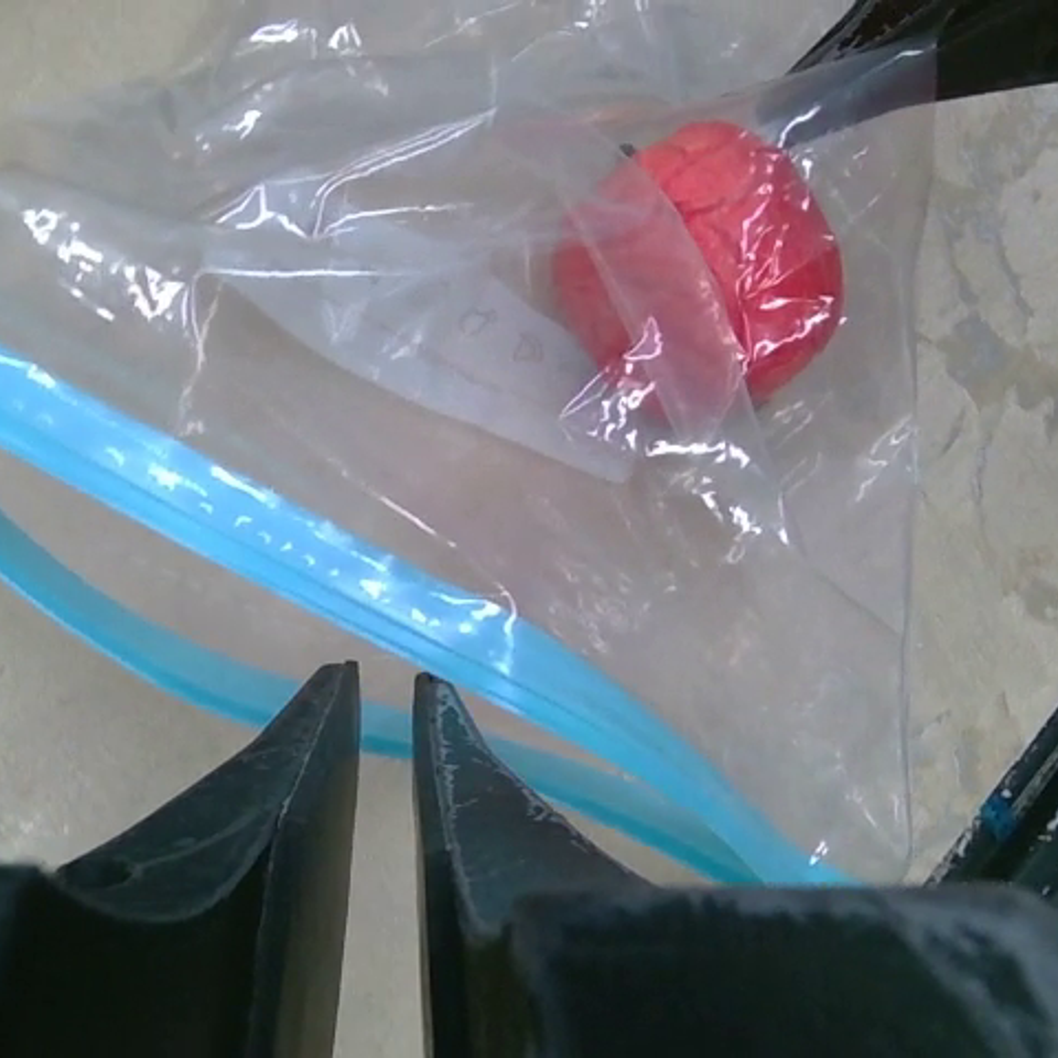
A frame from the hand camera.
* **Distance (the bag at (371, 358), the red crackled fake fruit at (728, 181)):** 9.4 cm.
* **the red crackled fake fruit at (728, 181) grip opening:** 6.1 cm.
